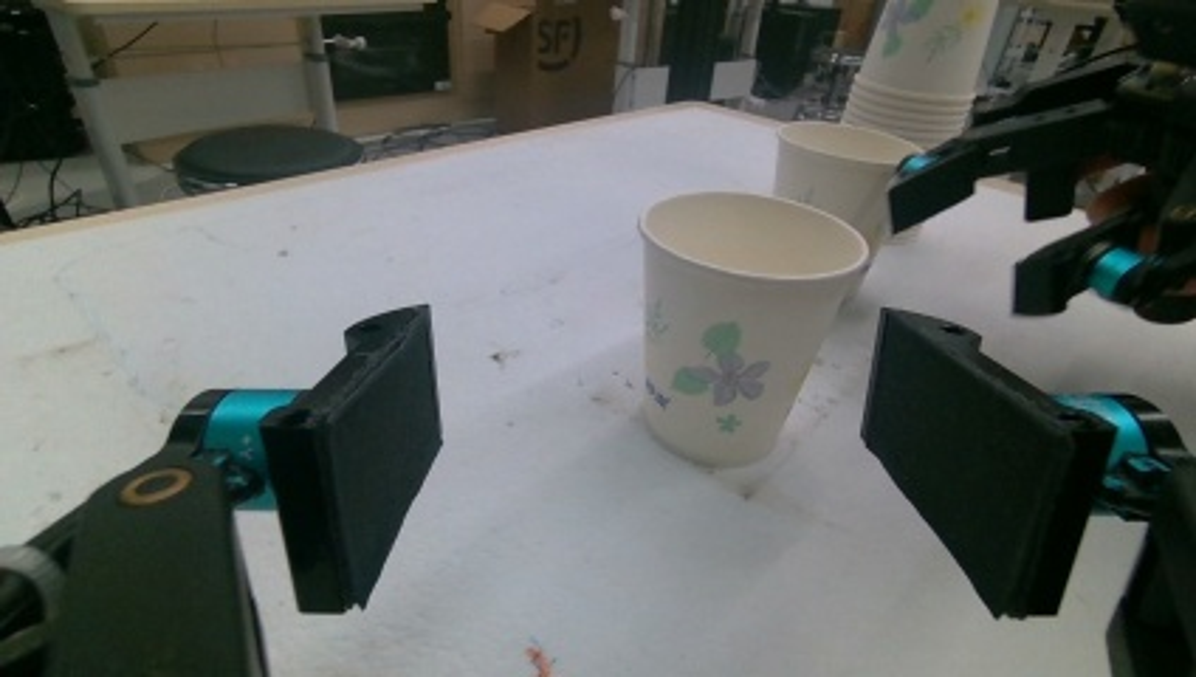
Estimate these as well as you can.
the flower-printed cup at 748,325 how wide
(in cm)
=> 6.2 cm
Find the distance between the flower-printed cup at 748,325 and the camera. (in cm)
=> 18.5 cm
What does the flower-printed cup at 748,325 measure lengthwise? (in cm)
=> 9.8 cm
